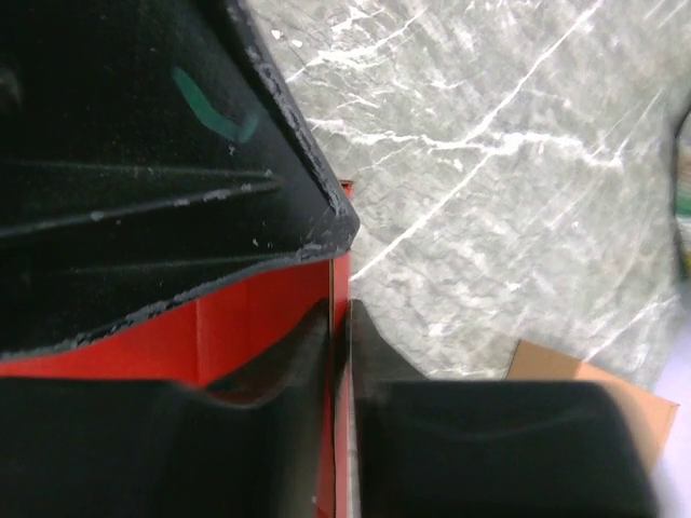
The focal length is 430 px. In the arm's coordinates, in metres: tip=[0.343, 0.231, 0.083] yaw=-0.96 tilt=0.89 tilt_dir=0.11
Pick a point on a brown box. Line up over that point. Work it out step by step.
Brown box: pixel (649, 414)
Where the gripper would land: (293, 288)
Error right in the image: about -0.034 m (measured parallel to the ground, though from here the point appears right of the landing spot)
Error up in the image: about 0.021 m (measured parallel to the ground, though from here the point appears below the landing spot)
Image right, in the arm's axes = (cos(yaw), sin(yaw)) = (cos(-0.96), sin(-0.96)) = (0.574, -0.819)
Image up, in the arm's axes = (-sin(yaw), cos(yaw)) = (0.819, 0.574)
Move = error right * image right + error up * image up = -0.034 * (0.574, -0.819) + 0.021 * (0.819, 0.574) = (-0.002, 0.040) m
Goal = tip + move = (0.343, 0.231) + (-0.002, 0.040) = (0.341, 0.271) m
Distance to move = sqrt((-0.002)^2 + 0.040^2) = 0.040 m
Lined up before moving (within 0.02 m)? 0.040 >= 0.02, so no
